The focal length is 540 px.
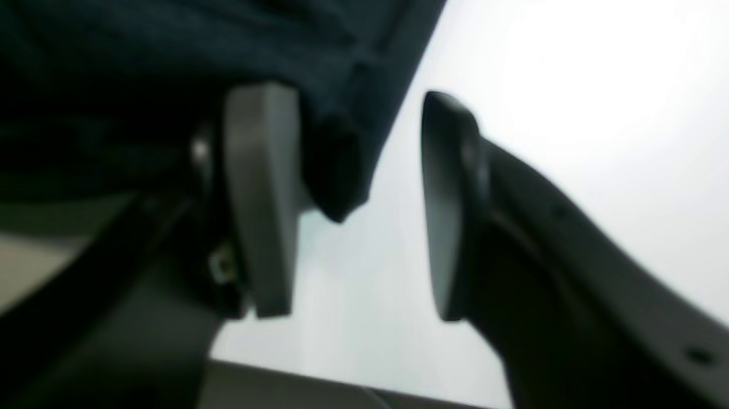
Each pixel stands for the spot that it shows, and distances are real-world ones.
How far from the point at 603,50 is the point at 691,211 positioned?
63mm

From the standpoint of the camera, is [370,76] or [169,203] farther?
[370,76]

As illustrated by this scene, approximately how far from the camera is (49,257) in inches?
5.42

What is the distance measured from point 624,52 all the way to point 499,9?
44 millimetres

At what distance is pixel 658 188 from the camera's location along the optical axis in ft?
0.586

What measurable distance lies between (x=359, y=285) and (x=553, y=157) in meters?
0.072

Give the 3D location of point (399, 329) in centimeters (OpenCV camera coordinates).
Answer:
(1.0, 3.8, 16.9)

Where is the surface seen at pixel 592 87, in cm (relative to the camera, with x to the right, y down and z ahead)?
(7.2, -3.7, 17.0)

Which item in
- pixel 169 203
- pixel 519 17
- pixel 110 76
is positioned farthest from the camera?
pixel 519 17

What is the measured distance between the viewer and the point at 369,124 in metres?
0.138

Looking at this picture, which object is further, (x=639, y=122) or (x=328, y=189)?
(x=639, y=122)

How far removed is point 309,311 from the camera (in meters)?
0.163

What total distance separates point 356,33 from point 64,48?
2.65 inches

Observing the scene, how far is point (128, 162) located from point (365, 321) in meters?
0.082

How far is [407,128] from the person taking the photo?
16.4 cm

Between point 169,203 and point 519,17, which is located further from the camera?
point 519,17

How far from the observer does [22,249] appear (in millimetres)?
138

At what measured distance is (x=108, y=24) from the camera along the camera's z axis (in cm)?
11.6

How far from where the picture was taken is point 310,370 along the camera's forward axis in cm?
16.6

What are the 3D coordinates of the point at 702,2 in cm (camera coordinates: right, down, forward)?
(11.0, -6.6, 17.3)

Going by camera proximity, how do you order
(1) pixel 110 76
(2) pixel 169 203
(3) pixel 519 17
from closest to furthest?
(2) pixel 169 203 < (1) pixel 110 76 < (3) pixel 519 17

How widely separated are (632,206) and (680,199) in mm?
18

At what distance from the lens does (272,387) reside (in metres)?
0.954
